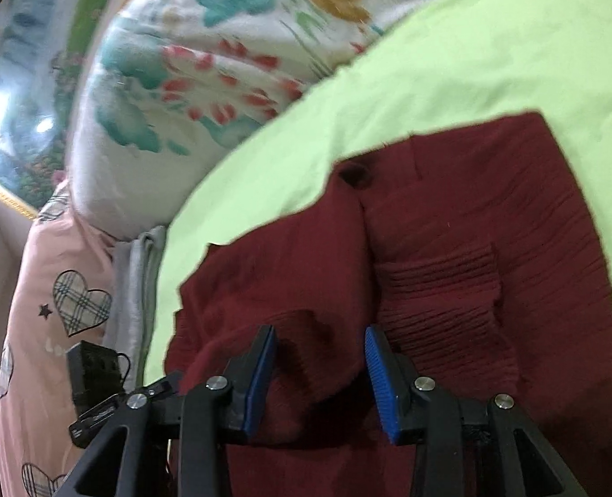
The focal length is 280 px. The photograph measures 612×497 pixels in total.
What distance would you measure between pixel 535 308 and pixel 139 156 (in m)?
0.62

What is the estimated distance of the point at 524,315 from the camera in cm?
8.3

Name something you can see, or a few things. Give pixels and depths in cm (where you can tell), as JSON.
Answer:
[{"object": "grey folded cloth", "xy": [135, 280], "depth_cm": 57.8}, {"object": "pink heart-print cover", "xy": [55, 297]}]

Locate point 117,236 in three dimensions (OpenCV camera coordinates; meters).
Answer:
(-0.584, -0.044, 0.711)

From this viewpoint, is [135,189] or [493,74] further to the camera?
[135,189]

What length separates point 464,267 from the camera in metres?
0.11

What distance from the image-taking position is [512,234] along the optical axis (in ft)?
0.33

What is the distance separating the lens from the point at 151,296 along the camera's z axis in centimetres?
57.7

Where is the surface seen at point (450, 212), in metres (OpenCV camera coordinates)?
(0.076, -0.020, 0.131)

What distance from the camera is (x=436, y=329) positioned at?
106mm

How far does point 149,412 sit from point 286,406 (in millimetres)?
70

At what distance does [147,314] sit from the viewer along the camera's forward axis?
0.56 m

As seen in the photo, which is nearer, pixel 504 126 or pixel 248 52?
pixel 504 126

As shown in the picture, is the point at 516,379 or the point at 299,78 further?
the point at 299,78

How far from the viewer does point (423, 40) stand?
216mm

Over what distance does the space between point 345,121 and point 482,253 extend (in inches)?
8.36

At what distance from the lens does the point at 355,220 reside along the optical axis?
0.551 feet

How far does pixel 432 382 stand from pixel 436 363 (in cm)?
3.5
